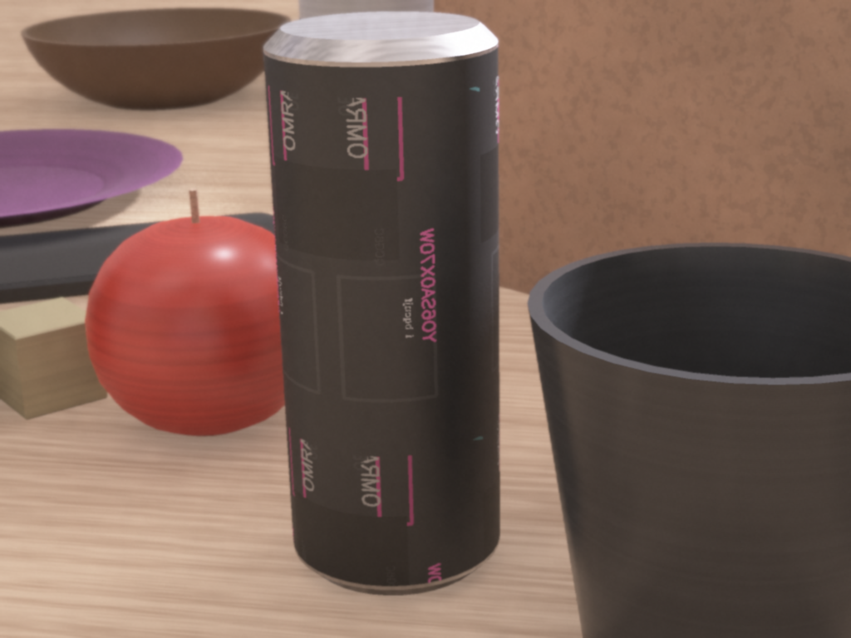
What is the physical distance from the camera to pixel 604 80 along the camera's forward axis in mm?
496

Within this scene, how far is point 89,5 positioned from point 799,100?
3.759 ft

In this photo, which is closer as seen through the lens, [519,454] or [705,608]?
[705,608]

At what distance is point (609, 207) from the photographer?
1.671ft

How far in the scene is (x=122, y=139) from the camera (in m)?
0.766

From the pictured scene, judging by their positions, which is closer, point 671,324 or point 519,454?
point 671,324

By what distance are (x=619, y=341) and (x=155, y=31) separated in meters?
0.763

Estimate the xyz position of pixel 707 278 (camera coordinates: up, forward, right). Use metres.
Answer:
(0.009, 0.326, 0.066)

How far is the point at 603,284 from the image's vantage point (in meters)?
0.318

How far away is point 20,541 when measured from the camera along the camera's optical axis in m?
0.368

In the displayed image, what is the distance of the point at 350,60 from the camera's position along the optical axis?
0.291m

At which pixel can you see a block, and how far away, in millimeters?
(46, 359), 441 millimeters

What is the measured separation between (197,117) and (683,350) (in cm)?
61.4

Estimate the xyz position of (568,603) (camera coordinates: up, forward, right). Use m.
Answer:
(-0.068, 0.333, 0.034)

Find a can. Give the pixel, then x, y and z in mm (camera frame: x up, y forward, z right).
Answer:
(388, 293), at (6, 308, -8)

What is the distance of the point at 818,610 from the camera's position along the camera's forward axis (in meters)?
0.273

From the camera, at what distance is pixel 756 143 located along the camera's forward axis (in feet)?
1.508

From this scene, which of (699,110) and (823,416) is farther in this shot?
(699,110)

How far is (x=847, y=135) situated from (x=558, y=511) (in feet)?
0.516
